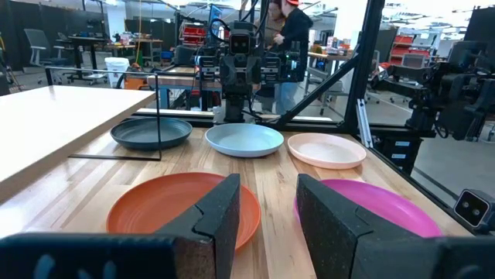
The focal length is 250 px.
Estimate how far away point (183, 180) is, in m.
0.426
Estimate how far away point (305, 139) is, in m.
0.692
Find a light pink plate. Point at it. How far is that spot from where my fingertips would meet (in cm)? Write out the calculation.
Where the fingertips would meet: pixel (272, 185), depth ≈ 11.0 cm
Light pink plate: pixel (323, 150), depth ≈ 64.1 cm
Forward = object depth − fingertip depth = 64.1 − 11.0 = 53.1 cm
Right of the fingertips ≈ 18.1 cm
Down from the fingertips ≈ 0.4 cm
Distance = √(forward² + right² + down²) = √(53.1² + 18.1² + 0.4²) = 56.1 cm
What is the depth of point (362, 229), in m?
0.061
